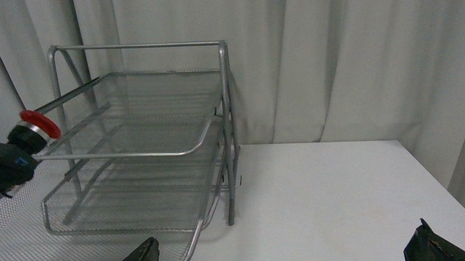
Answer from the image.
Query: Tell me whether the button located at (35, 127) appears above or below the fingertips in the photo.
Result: above
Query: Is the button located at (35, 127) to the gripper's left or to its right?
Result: left
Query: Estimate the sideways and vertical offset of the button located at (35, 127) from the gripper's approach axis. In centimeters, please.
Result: left by 22 cm; down by 5 cm
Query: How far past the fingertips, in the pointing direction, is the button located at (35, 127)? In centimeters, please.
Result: roughly 21 cm
